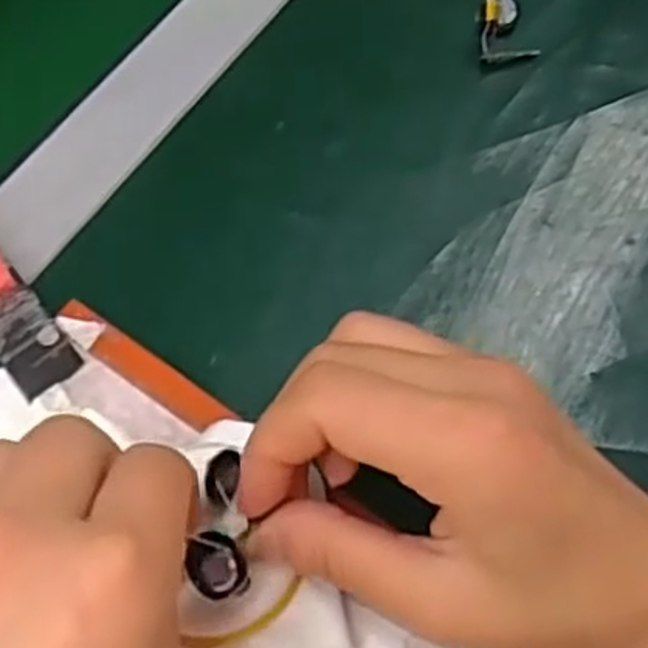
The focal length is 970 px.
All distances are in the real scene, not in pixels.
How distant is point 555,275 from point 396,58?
12.3 centimetres

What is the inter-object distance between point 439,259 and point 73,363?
141 millimetres

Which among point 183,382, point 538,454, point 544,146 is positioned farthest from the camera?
point 544,146

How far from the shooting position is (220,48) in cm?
42.2

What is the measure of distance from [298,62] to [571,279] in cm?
15.3

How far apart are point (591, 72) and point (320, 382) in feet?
0.753

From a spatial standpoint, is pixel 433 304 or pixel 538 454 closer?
pixel 538 454

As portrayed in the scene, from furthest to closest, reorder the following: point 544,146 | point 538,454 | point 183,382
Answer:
point 544,146, point 183,382, point 538,454

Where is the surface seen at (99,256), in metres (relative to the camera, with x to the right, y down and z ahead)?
(-0.087, -0.027, 0.379)

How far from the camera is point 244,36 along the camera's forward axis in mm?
424

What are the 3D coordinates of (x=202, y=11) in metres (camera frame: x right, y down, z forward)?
(-0.056, -0.142, 0.431)

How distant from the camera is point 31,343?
35.7 centimetres

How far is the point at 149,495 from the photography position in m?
0.238

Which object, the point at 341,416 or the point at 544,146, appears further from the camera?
the point at 544,146

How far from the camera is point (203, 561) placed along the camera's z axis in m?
0.276

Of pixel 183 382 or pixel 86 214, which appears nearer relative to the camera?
pixel 183 382

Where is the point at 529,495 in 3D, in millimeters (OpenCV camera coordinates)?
(51, 42, 242)

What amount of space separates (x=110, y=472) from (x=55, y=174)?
0.629 ft

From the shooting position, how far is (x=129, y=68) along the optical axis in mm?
420

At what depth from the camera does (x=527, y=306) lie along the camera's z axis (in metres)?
0.362

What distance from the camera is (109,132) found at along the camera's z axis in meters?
0.407

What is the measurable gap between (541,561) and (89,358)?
0.600 feet

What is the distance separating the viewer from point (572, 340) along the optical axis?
35.4 cm
